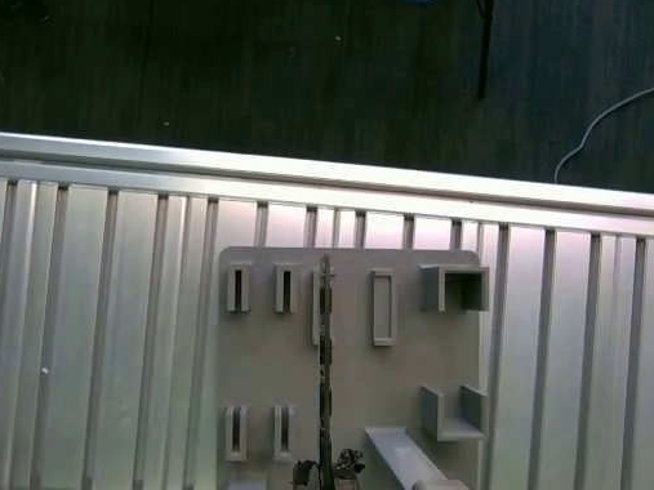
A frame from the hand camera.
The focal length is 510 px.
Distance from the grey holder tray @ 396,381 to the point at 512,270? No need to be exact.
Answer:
133 mm
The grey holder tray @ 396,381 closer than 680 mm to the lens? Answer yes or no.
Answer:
yes
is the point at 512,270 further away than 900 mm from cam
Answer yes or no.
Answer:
no
